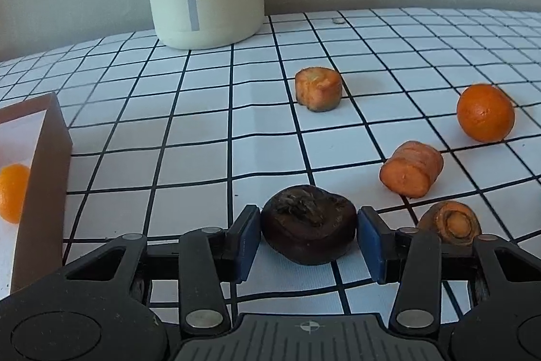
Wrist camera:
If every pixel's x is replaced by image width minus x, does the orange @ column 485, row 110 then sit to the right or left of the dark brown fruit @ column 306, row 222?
left

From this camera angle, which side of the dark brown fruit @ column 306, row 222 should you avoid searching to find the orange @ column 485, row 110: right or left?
left

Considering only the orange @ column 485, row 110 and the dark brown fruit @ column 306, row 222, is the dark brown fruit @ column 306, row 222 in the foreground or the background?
the foreground

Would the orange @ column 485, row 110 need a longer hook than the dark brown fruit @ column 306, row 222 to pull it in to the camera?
yes

